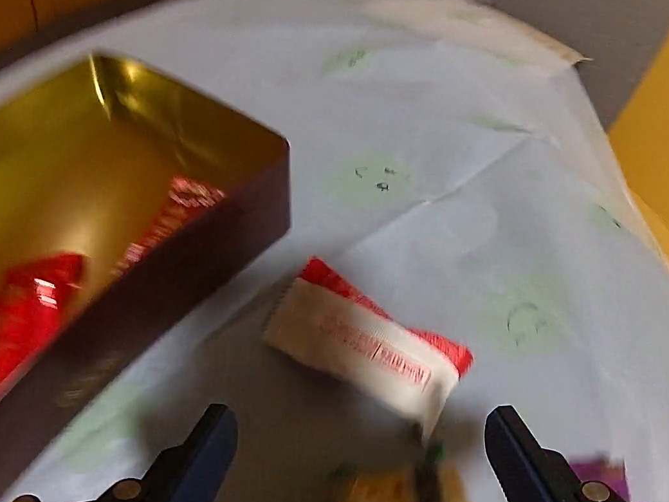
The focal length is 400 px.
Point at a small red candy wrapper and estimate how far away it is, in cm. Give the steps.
Position in the image: (325, 324)
Edge pixels: (283, 295), (448, 393)
Apparent span = sqrt((448 - 283)^2 + (393 - 295)^2) = 192 px
Real span: about 8.8 cm
Distance from the camera = focal length * real span / apparent span = 400 * 8.8 / 192 = 18.3 cm
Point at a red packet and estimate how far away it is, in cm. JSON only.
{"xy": [190, 199], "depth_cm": 19.6}
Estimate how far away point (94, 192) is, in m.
0.218
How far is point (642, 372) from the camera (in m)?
0.200
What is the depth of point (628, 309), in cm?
22.2
